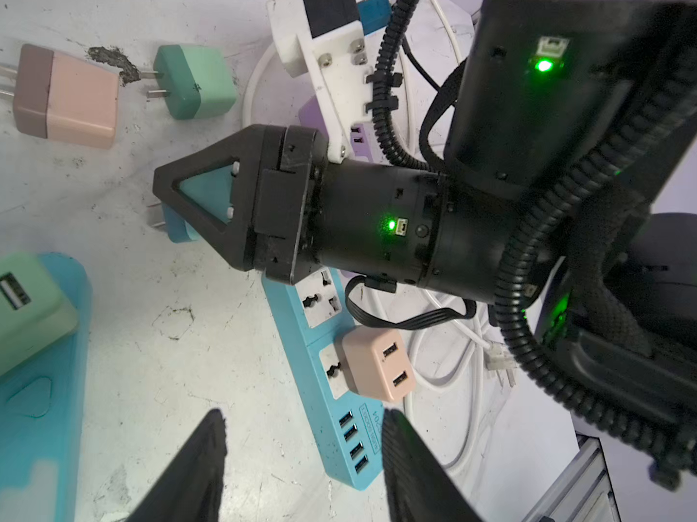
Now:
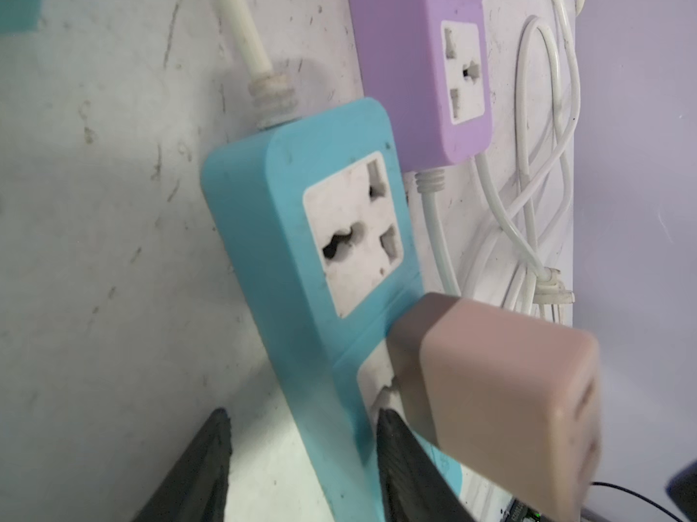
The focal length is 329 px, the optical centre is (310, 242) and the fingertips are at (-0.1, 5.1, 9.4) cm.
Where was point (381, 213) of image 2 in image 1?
[329, 290]
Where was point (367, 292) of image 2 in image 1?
[322, 321]
